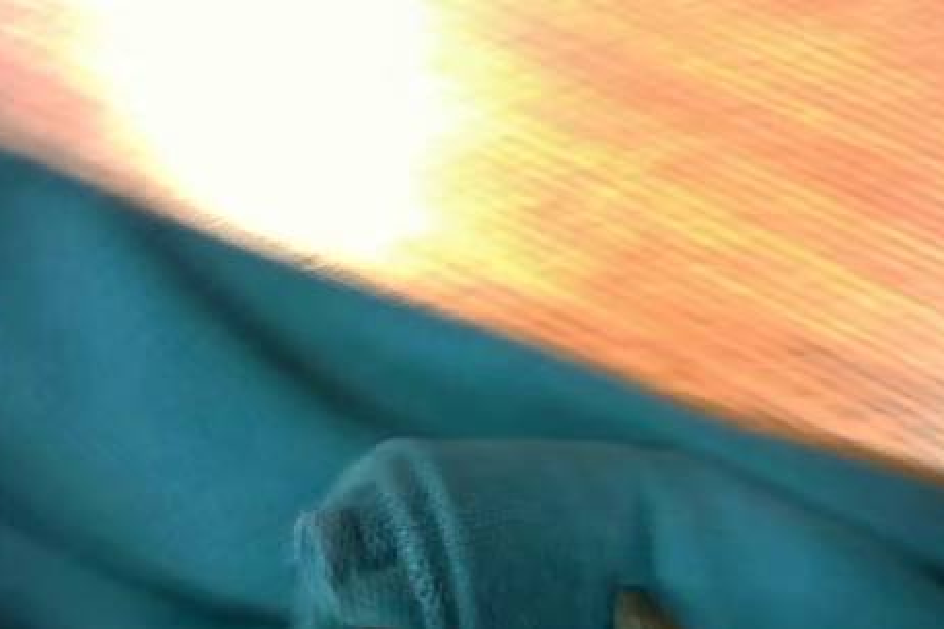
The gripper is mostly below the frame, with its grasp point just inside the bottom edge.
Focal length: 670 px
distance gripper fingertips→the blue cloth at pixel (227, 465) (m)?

0.065 meters

